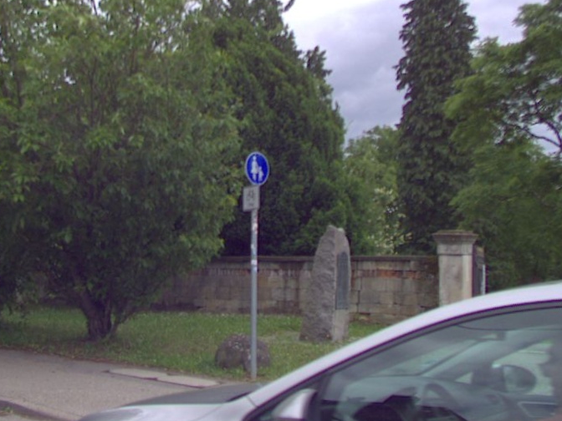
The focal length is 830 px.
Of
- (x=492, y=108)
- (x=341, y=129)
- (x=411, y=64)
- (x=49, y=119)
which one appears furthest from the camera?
(x=411, y=64)

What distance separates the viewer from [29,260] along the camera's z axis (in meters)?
12.4

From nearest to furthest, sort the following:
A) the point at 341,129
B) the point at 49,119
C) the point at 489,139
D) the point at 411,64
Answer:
1. the point at 49,119
2. the point at 341,129
3. the point at 489,139
4. the point at 411,64

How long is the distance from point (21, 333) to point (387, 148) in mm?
55323

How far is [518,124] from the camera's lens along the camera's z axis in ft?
148

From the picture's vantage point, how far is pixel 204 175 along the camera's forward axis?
13659 millimetres

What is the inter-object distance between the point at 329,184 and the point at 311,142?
4.09ft

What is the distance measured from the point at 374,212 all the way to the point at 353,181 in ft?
3.07

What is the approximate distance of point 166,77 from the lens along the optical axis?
14.0 m

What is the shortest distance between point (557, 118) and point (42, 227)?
125 feet

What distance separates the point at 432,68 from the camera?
179 ft

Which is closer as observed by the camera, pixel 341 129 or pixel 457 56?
pixel 341 129

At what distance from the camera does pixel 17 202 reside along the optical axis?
1075cm

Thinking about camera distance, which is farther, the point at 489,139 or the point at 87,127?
the point at 489,139

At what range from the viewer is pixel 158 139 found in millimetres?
11202

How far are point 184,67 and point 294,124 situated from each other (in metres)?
6.07

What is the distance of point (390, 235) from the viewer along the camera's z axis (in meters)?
19.9

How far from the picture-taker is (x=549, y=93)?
44647 millimetres

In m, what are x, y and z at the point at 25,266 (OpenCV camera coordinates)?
(-4.24, 0.90, 13.36)

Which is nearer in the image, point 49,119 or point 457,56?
point 49,119

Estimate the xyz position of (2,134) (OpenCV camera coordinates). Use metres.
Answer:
(-3.88, -1.04, 11.21)

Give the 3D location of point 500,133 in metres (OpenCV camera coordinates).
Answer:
(10.77, -3.76, 44.78)

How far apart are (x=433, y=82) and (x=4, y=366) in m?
45.4
